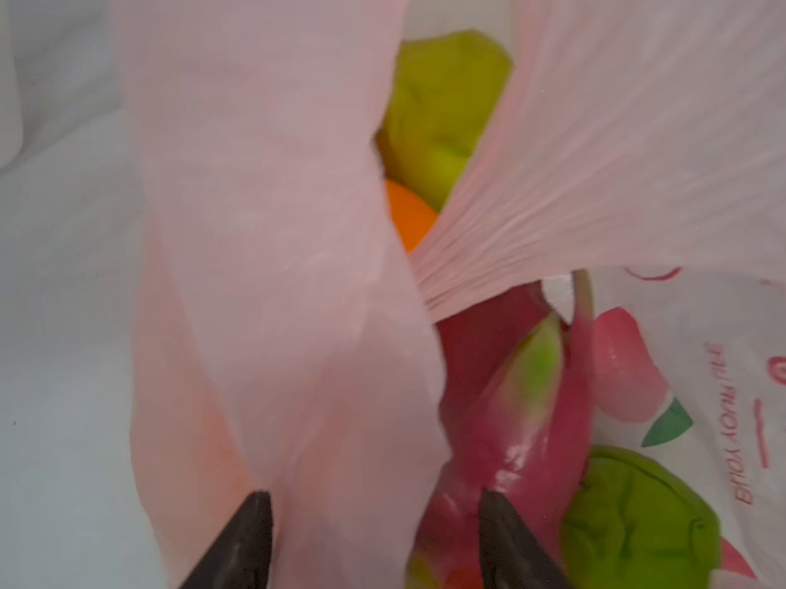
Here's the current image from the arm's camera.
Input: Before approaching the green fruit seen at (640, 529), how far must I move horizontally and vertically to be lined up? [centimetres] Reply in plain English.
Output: To face the green fruit seen at (640, 529) head-on, the hand should translate 9.9 centimeters right and 6.1 centimeters down.
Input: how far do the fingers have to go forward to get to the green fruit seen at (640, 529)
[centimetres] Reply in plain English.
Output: The remaining forward travel before the fingers are even with the green fruit seen at (640, 529) is 3.9 centimeters.
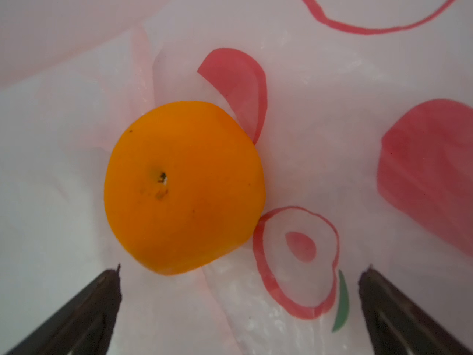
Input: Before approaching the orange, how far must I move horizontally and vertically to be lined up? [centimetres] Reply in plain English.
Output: To face the orange head-on, the hand should translate 2.4 centimeters left and 2.6 centimeters up.
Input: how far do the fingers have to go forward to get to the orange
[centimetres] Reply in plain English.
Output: The remaining forward travel before the fingers are even with the orange is 2.5 centimeters.
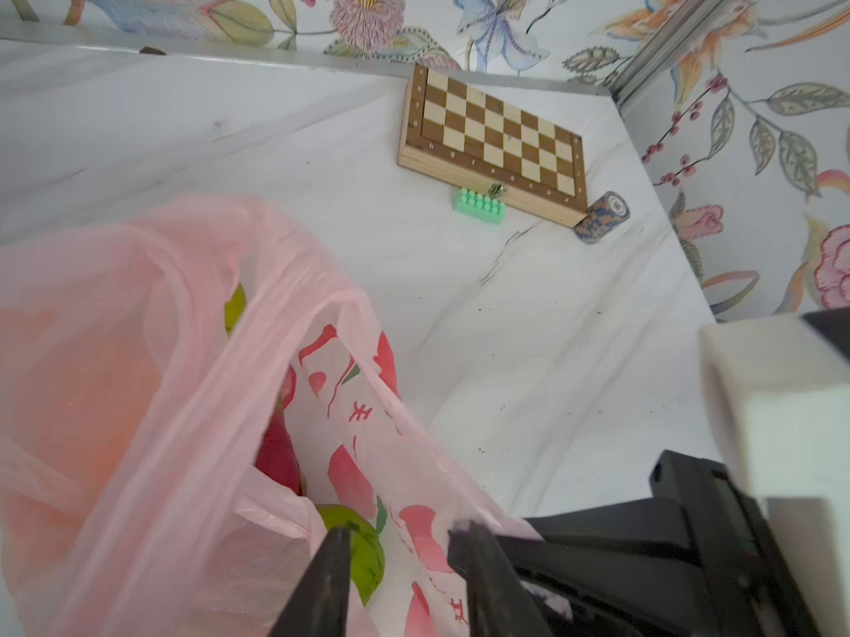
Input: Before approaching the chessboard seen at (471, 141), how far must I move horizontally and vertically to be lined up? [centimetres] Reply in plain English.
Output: To face the chessboard head-on, the hand should translate 7.1 centimeters right and 5.9 centimeters up.
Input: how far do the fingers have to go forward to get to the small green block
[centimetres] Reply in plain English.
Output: The remaining forward travel before the fingers are even with the small green block is 39.1 centimeters.
